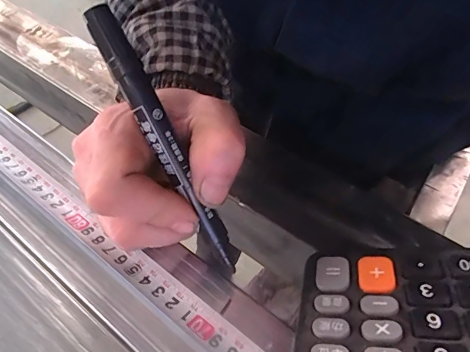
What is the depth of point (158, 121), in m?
0.18
